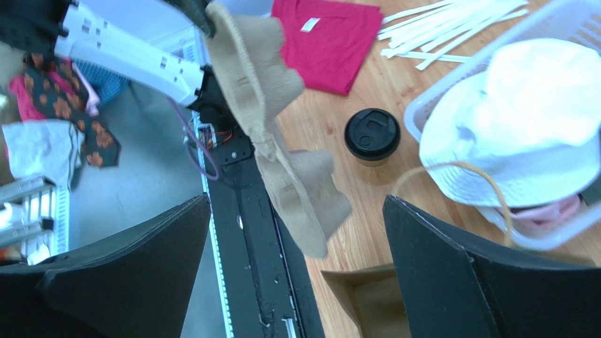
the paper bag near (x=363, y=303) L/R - Right
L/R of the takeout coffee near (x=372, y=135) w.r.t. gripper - Right
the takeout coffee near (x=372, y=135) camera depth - 47.3 cm
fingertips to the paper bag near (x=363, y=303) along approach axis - 6.3 cm
